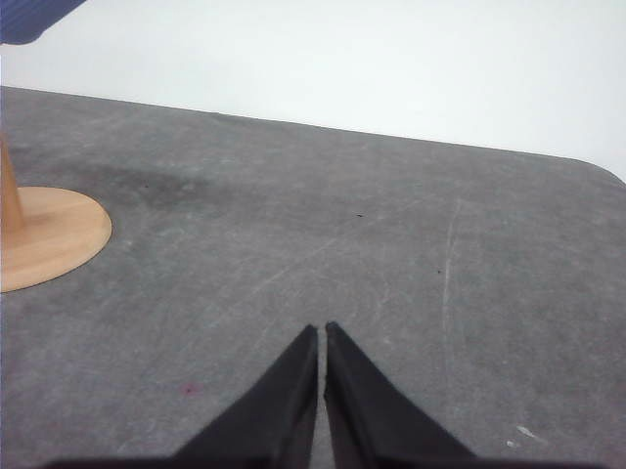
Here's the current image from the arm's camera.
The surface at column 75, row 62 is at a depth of 695 mm.
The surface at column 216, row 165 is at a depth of 535 mm.
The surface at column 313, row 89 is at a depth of 683 mm.
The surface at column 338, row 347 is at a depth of 109 mm.
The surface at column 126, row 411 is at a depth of 237 mm.
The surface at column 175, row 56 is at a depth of 677 mm.
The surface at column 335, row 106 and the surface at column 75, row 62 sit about 413 mm from each other.
